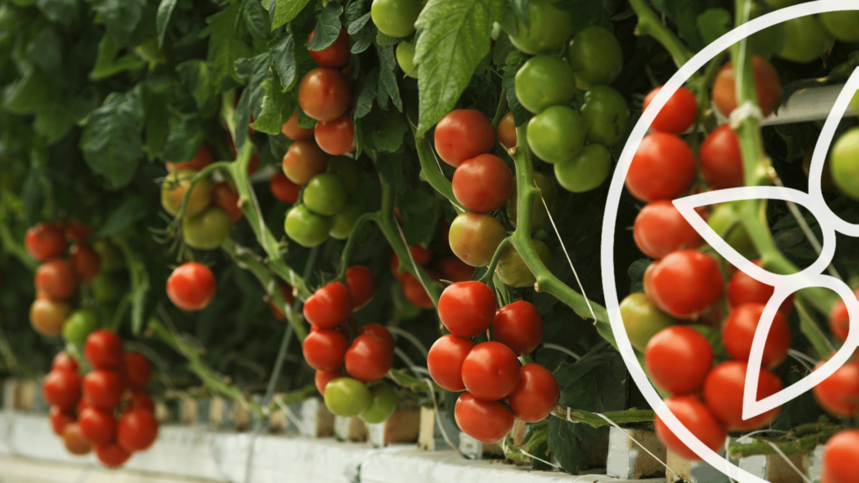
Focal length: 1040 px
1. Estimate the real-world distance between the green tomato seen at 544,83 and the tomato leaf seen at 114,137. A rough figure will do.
About 82 cm apart.
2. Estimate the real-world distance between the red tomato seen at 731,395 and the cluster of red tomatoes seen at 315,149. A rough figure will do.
About 70 cm apart.
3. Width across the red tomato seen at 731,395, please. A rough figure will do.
That'd be about 6 cm.
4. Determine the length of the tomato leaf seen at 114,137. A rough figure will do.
Approximately 14 cm.
